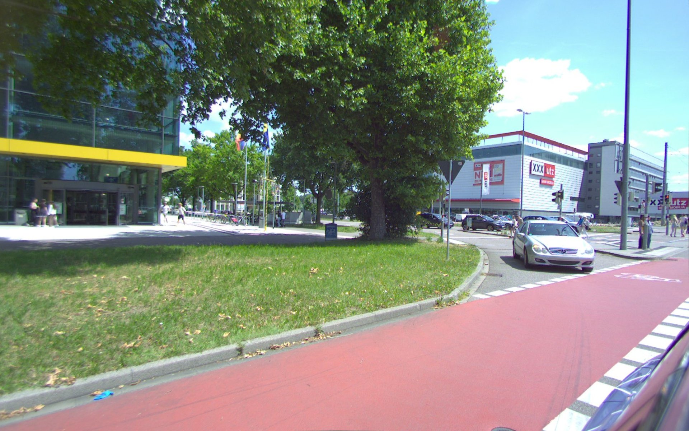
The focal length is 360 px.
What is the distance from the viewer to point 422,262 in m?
9.34

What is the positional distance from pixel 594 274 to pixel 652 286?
1402 mm

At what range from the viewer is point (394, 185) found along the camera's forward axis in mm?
15654

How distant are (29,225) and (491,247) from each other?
2772 centimetres

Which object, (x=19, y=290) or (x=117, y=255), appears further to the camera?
(x=117, y=255)

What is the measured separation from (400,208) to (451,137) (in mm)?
4043

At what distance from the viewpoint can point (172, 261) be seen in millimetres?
8167

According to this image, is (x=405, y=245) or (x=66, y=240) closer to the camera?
(x=405, y=245)

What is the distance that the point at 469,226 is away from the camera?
3523cm

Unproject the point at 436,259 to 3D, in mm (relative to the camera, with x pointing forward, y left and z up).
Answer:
(10337, -2805, -1329)

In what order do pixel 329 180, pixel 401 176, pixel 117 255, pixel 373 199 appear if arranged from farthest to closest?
pixel 329 180 → pixel 373 199 → pixel 401 176 → pixel 117 255

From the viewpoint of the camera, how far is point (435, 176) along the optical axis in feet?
51.4

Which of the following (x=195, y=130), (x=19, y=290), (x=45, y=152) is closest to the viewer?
(x=19, y=290)

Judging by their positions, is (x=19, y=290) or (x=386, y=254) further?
(x=386, y=254)

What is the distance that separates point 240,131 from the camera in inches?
533

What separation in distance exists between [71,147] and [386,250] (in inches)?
889

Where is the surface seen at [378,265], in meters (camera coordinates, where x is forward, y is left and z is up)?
(8.42, -0.90, -1.23)

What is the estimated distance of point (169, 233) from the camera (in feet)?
72.7

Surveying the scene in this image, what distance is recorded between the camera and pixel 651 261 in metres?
12.1

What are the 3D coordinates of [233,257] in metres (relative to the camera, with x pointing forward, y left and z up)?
(9.12, 2.71, -1.14)

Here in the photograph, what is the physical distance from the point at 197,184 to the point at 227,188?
9226mm

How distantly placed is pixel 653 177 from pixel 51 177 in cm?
3532

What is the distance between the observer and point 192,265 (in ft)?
25.3
